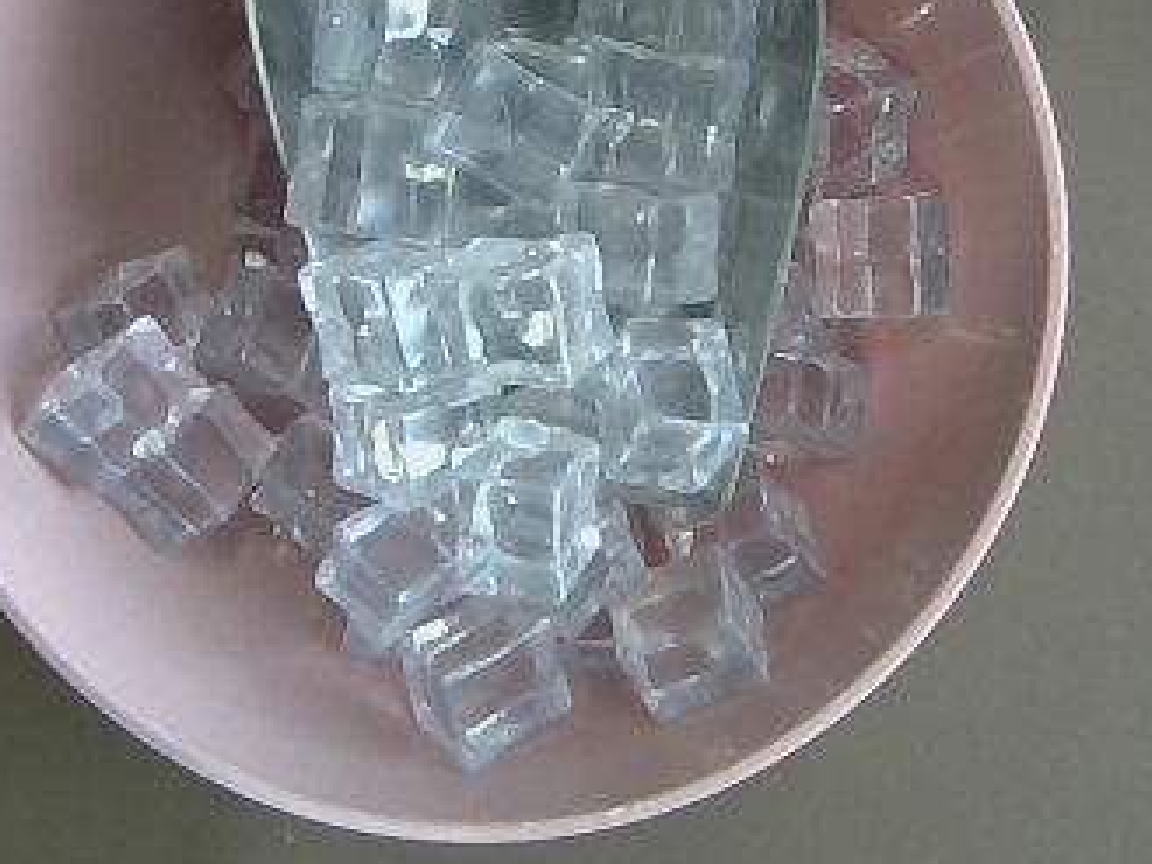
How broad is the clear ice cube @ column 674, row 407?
24 millimeters.
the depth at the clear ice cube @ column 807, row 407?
329 millimeters.
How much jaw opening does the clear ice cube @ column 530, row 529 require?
24 millimeters.
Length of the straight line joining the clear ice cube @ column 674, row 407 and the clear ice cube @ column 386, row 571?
63 millimeters.
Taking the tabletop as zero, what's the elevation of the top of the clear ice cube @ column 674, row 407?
97 millimeters.
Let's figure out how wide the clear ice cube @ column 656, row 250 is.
21 millimeters.
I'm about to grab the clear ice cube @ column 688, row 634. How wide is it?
28 millimeters.
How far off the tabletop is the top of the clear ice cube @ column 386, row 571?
81 millimeters.
